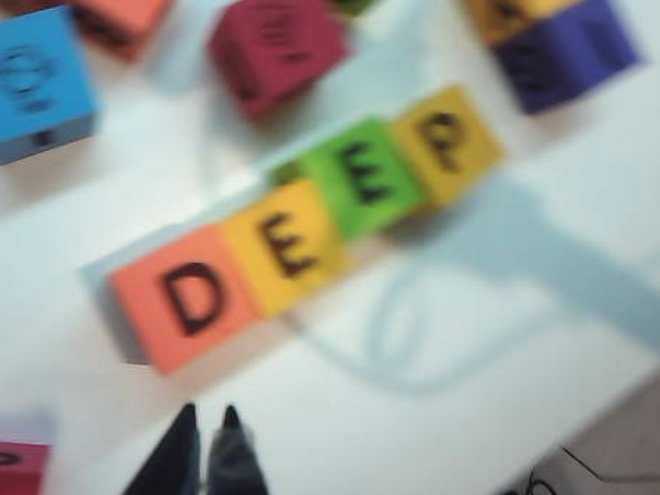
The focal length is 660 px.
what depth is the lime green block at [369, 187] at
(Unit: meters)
0.321
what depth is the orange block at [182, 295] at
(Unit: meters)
0.288
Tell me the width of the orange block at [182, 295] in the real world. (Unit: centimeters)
5.0
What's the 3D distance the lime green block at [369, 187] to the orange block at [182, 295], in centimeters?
10.3
